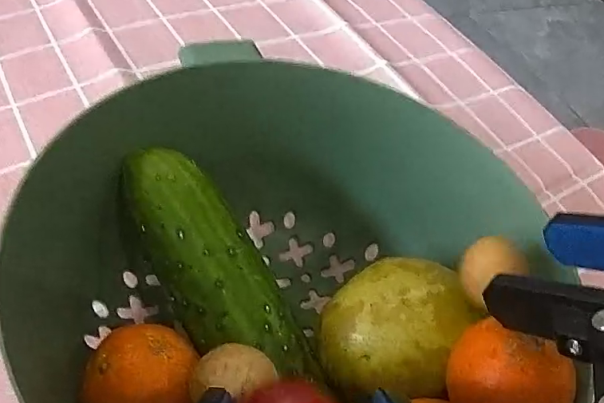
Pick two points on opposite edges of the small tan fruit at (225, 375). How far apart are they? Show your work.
Actual span ≈ 2.5 cm
Opposite edges: (190, 393), (265, 355)
Span in pixels = √((265 − 190)² + (393 − 355)²) = 84 px
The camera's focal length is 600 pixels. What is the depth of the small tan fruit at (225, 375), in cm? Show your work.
Distance = focal length × actual span / span in pixels = 600 × 2.5 / 84 = 17.9 cm
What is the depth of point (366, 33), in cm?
39.9
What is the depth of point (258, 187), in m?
0.26
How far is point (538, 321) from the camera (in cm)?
14.9
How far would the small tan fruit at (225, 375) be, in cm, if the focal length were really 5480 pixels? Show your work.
Distance = focal length × actual span / span in pixels = 5480 × 2.5 / 84 = 163.1 cm
